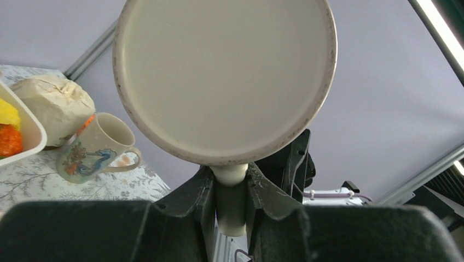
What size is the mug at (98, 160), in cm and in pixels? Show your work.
Actual size ≈ 15.2 cm
Opposite edges: (78, 183), (128, 127)
Size in the image = √((128 - 78)² + (183 - 127)²) = 75 px
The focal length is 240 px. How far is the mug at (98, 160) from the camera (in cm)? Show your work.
Distance = focal length · actual size / size in the image = 240 · 15.2 / 75 = 48.6 cm
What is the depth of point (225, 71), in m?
0.095
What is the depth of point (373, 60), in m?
0.742
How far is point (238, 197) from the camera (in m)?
0.115
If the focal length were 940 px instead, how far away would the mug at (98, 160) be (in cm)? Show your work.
Distance = focal length · actual size / size in the image = 940 · 15.2 / 75 = 190.5 cm
